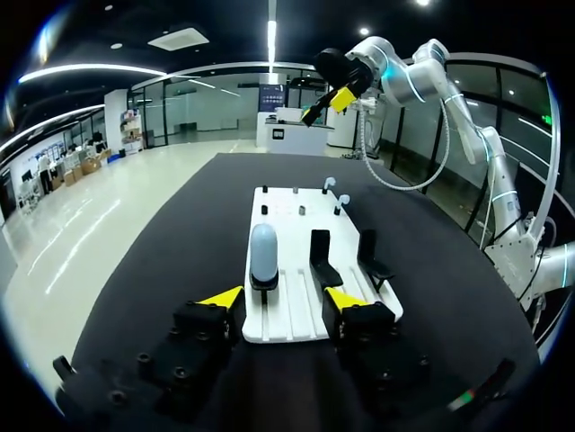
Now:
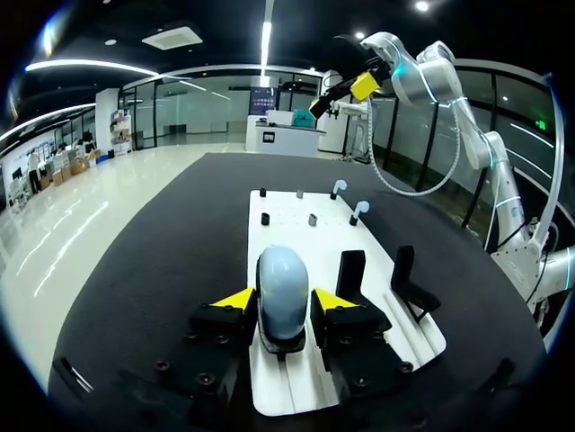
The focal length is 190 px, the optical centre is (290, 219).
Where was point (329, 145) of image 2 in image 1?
[338, 140]
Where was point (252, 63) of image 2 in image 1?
[259, 60]
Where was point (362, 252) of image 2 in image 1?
[327, 231]
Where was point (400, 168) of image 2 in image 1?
[409, 163]
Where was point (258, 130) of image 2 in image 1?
[268, 128]
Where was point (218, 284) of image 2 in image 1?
[226, 256]
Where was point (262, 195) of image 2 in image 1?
[264, 191]
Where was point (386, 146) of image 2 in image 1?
[395, 140]
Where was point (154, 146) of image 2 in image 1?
[165, 144]
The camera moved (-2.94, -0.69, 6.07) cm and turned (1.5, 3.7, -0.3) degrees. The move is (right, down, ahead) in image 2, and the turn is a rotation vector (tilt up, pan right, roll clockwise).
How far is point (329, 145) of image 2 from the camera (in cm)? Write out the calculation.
In image 1: (338, 140)
Lens distortion: too large to triangulate
Depth: about 448.9 cm
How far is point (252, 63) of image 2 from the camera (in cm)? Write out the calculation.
In image 1: (259, 60)
Lens distortion: too large to triangulate
Depth: about 356.2 cm
